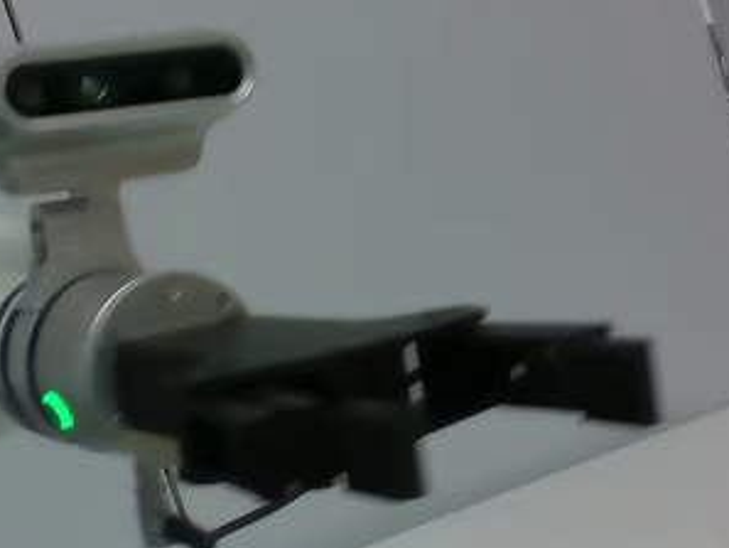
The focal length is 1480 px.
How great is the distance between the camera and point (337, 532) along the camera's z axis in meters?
0.89

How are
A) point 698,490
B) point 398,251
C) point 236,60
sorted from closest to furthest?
point 236,60
point 698,490
point 398,251

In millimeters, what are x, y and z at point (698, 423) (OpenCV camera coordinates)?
(201, 91, 930)

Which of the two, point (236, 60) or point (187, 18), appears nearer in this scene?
point (236, 60)

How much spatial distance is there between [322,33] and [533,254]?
0.609 ft

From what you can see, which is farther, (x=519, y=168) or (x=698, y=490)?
(x=519, y=168)

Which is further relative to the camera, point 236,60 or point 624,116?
point 624,116

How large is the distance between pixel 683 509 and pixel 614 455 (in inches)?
5.43

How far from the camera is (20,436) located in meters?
0.84

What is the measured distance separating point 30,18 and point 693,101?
409mm

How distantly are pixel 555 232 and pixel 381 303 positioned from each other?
118mm

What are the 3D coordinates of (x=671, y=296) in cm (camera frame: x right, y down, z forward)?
(18.8, 1.4, 94.4)

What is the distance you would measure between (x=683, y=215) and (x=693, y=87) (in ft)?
0.26

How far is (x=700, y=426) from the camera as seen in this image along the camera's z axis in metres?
0.92

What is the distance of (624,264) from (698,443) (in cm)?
11.9

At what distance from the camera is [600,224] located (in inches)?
36.62

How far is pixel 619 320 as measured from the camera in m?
0.93

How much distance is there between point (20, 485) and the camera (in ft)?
2.75

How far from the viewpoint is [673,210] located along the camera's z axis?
94.4 cm

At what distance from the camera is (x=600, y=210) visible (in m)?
0.93

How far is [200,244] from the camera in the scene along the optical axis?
86.0 centimetres

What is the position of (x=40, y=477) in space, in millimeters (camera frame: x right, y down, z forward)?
(-186, 118, 840)

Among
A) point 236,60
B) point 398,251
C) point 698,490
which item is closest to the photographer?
point 236,60
